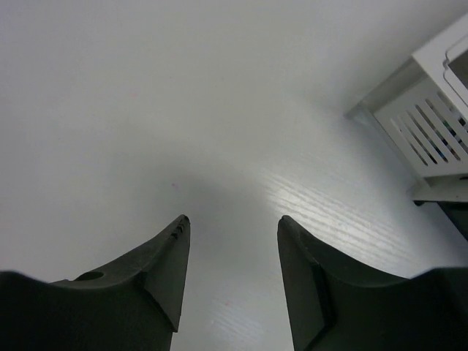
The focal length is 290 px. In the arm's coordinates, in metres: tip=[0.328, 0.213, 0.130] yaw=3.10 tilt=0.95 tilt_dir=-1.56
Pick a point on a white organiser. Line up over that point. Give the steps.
White organiser: pixel (439, 124)
Spot straight below the gripper: (245, 215)
Offset right in the picture ≈ 0.140 m
Offset up in the picture ≈ 0.063 m
Picture right, in the arm's axes = (cos(yaw), sin(yaw)) = (cos(3.10), sin(3.10)) = (-0.999, 0.042)
Picture up, in the arm's axes = (-sin(yaw), cos(yaw)) = (-0.042, -0.999)
Move = offset right × picture right + offset up × picture up = 0.140 × (-0.999, 0.042) + 0.063 × (-0.042, -0.999) = (-0.143, -0.057) m
Target = tip + move = (0.328, 0.213) + (-0.143, -0.057) = (0.185, 0.156) m
Length of the move = √((-0.143)² + (-0.057)²) = 0.154 m
Lined up already (within 0.02 m)? 0.154 ≥ 0.02, so no
